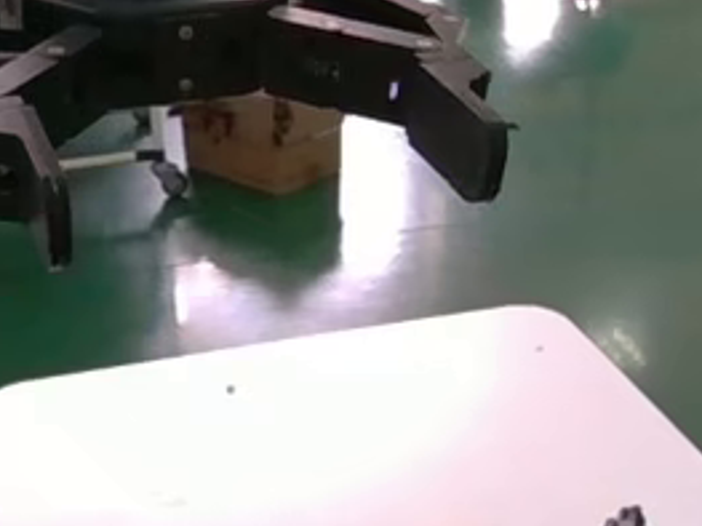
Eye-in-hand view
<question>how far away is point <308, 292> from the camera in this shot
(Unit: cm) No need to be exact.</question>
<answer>It's about 233 cm away.</answer>
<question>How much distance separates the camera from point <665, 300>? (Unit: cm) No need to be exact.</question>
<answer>233 cm, roughly.</answer>
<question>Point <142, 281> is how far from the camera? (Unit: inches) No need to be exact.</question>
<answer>Point <142, 281> sits about 93 in away.</answer>
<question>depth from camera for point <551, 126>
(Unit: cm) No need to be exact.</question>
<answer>About 313 cm from the camera.</answer>
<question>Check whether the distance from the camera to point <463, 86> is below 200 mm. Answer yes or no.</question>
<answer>No.</answer>
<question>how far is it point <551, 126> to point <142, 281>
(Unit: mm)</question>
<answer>That's roughly 1271 mm.</answer>
